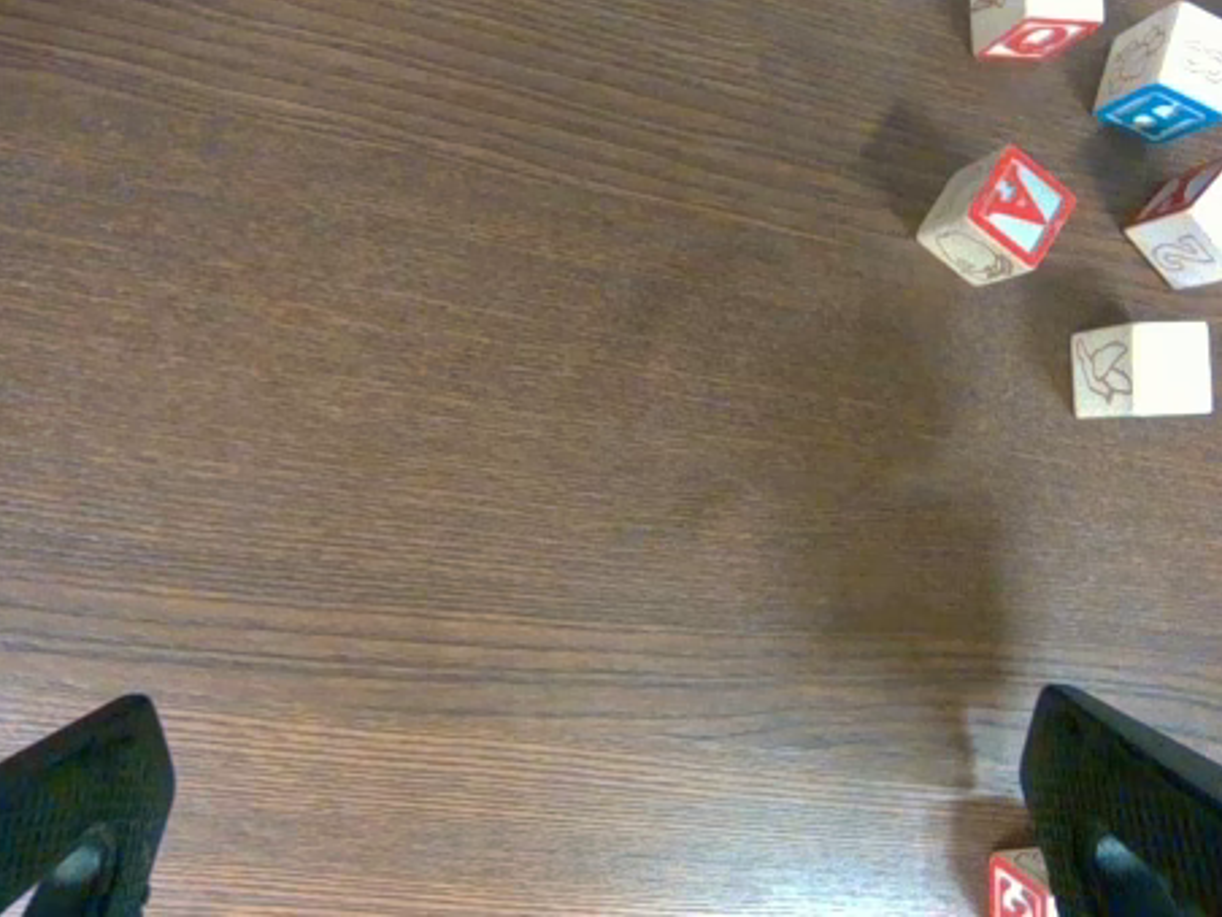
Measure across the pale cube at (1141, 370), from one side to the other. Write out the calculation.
True size ≈ 3.0 cm
Edges: (1140, 323), (1143, 415)
Size in the image = sqrt((1143 - 1140)^2 + (415 - 323)^2) = 92 px
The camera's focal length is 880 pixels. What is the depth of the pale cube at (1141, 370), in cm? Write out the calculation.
Depth = focal length * true size / size in the image = 880 * 3.0 / 92 = 28.7 cm
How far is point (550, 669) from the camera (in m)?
0.277
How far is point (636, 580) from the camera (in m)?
0.283
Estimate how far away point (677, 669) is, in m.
0.284
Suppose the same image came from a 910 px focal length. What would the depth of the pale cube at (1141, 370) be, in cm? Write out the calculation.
Depth = focal length * true size / size in the image = 910 * 3.0 / 92 = 29.7 cm
